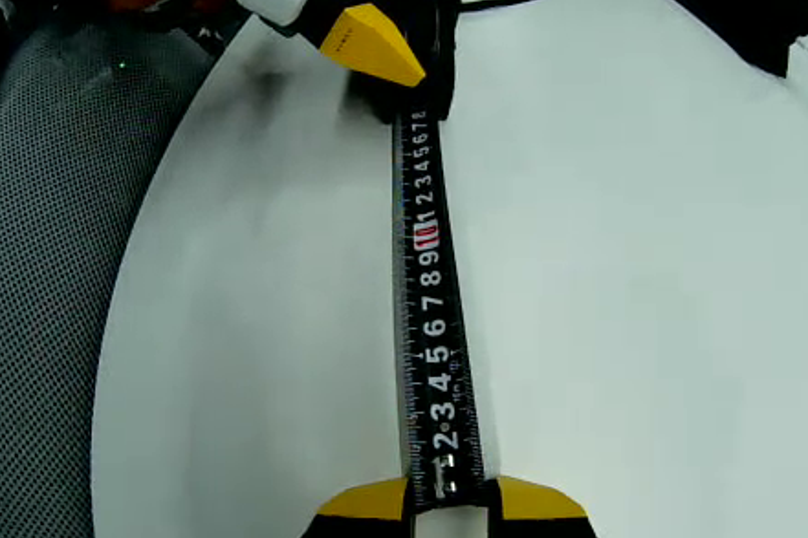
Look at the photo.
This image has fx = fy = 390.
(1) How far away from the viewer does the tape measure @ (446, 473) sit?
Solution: 107 millimetres
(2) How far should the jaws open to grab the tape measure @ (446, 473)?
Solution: 22 millimetres
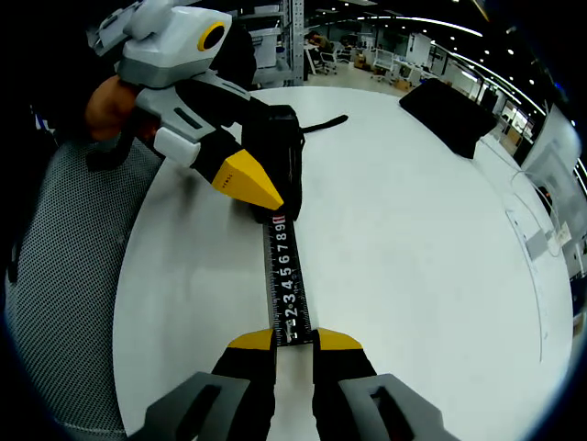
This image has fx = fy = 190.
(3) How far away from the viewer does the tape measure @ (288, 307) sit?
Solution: 114 millimetres
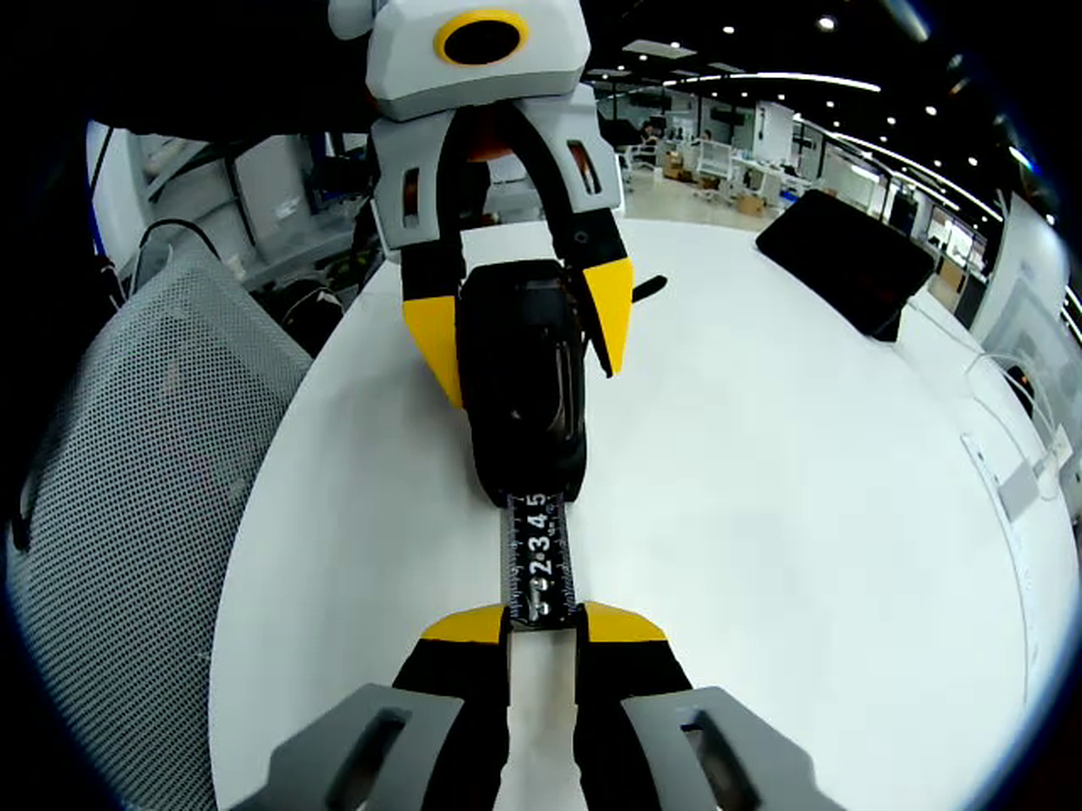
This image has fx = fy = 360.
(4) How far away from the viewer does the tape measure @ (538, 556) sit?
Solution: 129 millimetres
